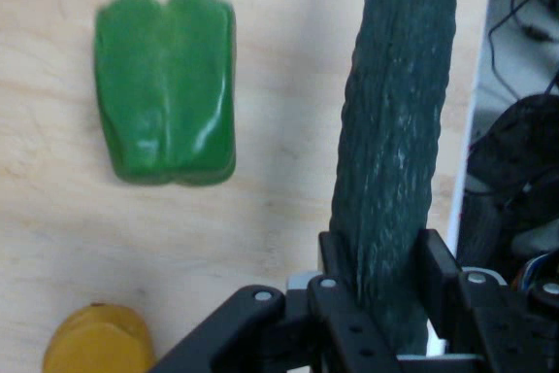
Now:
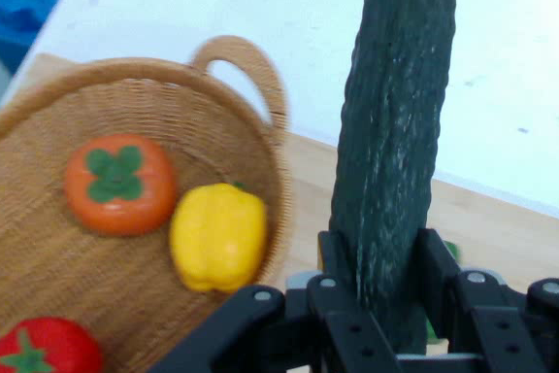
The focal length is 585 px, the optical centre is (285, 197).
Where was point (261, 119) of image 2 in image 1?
out of view
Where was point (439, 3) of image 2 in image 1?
moved
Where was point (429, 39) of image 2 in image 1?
moved
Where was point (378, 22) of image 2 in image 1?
moved
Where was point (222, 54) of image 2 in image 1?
out of view
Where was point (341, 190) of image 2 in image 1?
moved
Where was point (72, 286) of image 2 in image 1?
out of view
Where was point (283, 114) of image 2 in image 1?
out of view
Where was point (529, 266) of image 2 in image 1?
hidden
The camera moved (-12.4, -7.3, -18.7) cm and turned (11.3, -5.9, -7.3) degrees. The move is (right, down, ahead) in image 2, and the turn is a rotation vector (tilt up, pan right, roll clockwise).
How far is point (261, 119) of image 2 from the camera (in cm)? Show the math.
In image 1: out of view, so can't triangulate
Depth by eye: about 48.0 cm
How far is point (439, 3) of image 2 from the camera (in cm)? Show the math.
In image 1: it moved, so can't triangulate
Depth by eye: about 17.6 cm
